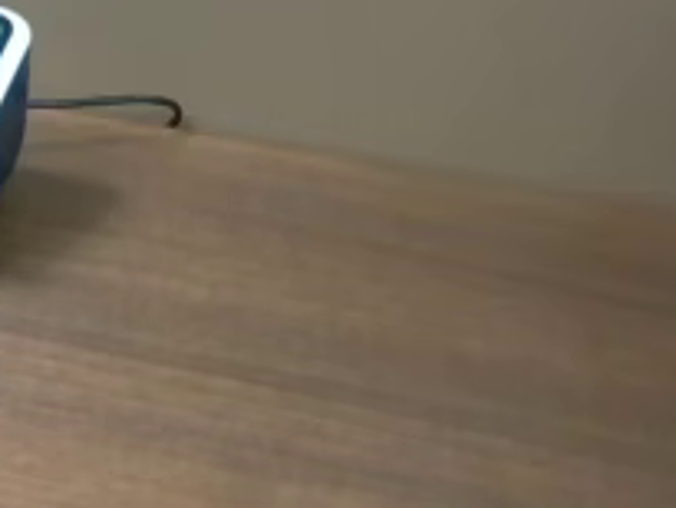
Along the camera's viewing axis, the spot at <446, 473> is 40.6 centimetres out.
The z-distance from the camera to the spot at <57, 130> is 60.0 centimetres.
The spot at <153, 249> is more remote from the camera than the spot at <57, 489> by 14.6 centimetres.
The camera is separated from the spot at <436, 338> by 48.1 centimetres.
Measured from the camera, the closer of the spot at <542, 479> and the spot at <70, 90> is the spot at <542, 479>.
